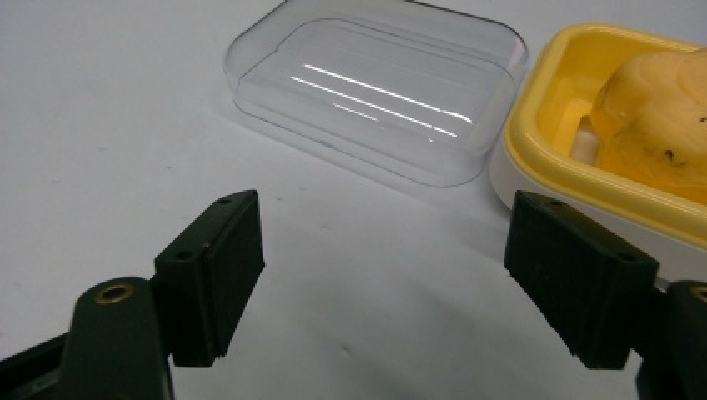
### Can you estimate how far the dish at (541,107) is from point (314,205)?
a) 8.9cm b) 12.9cm
a

### Can you estimate how far the lid at (376,92) is from point (531,167)?
a) 5.4cm b) 9.3cm c) 16.0cm d) 27.6cm
b

### Can you estimate how far point (120,77) is from point (70,147)?
a) 9.7cm b) 5.2cm
b

### Can you estimate how far point (117,192) is from point (72,24)?
a) 15.5cm b) 10.0cm c) 6.4cm
a

### The dish at (541,107) or the lid at (376,92): which one is farther away from the camera?
a) the lid b) the dish
a

### Point (349,372) and point (117,192): which one is nearer to the camera?
a) point (349,372) b) point (117,192)
a

### For this image, determine the depth of point (72,24).
a) 4.9cm b) 22.7cm c) 10.5cm d) 49.0cm
b

### Depth of point (531,167) from the viewer?
a) 21.1cm b) 11.3cm
b

